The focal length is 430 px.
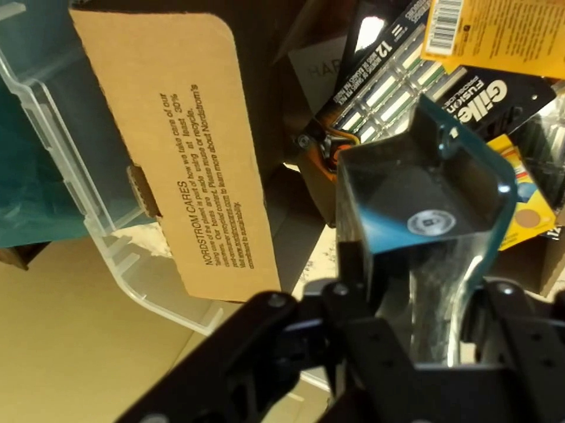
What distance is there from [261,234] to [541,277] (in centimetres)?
30.2

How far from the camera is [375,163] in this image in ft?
0.52

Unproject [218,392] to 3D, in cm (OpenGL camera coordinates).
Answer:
(-1.3, -3.7, -8.9)

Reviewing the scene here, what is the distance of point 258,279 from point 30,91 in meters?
0.22

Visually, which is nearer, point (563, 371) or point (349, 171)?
point (563, 371)

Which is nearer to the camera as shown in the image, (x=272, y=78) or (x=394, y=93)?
(x=394, y=93)

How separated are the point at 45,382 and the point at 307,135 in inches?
72.88

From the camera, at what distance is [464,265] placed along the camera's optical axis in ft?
0.41

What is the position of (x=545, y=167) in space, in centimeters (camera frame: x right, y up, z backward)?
(23.4, 3.9, -36.5)

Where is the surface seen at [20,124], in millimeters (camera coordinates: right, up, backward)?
(-199, 67, -350)

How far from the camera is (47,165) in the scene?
0.38m

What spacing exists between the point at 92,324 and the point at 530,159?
6.472 feet

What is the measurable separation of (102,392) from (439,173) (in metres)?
1.99

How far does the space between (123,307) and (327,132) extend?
1838 millimetres

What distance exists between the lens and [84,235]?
458 mm

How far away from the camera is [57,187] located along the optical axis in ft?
1.30

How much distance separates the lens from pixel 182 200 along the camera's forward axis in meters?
0.34

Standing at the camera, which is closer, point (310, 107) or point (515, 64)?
point (515, 64)

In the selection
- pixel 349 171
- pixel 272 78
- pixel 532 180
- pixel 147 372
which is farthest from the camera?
pixel 147 372

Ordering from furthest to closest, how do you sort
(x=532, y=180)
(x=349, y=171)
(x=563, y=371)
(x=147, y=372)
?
(x=147, y=372), (x=532, y=180), (x=349, y=171), (x=563, y=371)

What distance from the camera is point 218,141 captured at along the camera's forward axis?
291 mm

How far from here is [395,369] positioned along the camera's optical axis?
0.08 meters

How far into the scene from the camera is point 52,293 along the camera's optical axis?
2003mm
